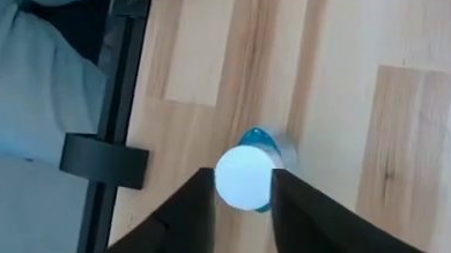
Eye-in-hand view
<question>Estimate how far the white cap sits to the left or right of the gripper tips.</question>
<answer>right: 0.1 inches</answer>
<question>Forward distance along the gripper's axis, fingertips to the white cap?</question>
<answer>0.7 inches</answer>
